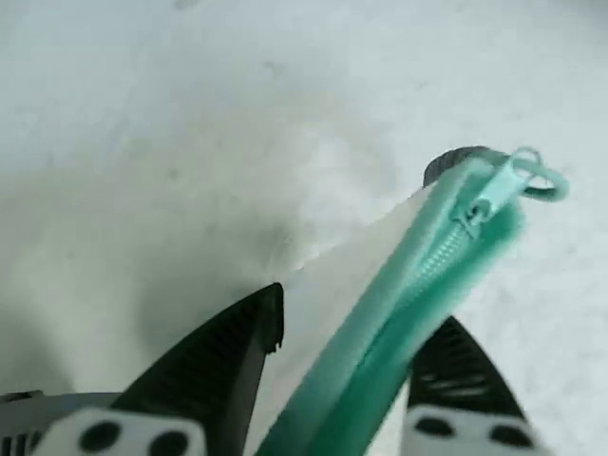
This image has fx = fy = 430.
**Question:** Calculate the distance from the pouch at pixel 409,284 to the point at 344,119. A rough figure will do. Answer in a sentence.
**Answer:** The Euclidean distance from the pouch at pixel 409,284 to the point at 344,119 measures 8 in.

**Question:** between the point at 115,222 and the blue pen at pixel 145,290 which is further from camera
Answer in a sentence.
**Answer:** This image doesn't seem to have a blue pen in it.

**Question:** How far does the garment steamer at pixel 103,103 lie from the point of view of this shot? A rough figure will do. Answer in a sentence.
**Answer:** I can't see the garment steamer here.

